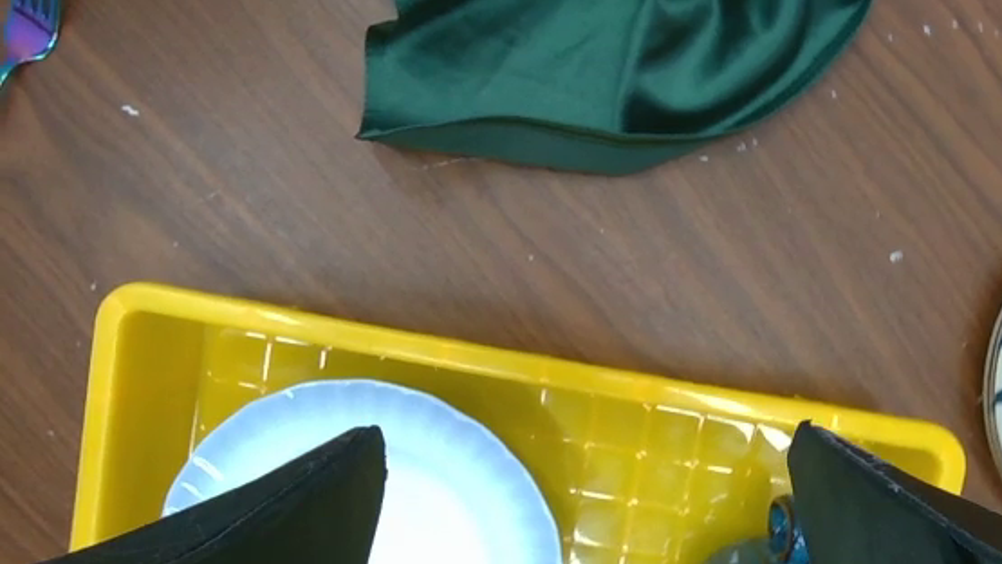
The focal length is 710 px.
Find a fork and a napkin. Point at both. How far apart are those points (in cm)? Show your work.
Fork: pixel (33, 17), depth ≈ 33.1 cm
Napkin: pixel (584, 40), depth ≈ 34.2 cm
Gap in the image plane ≈ 26.0 cm
Depth gap = 34.2 - 33.1 = 1.1 cm
Distance = √(gap in the image plane² + depth gap²) = √(26.0² + 1.1²) = 26.0 cm
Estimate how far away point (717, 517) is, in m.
0.365
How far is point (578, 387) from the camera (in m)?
0.297
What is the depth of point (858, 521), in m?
0.113
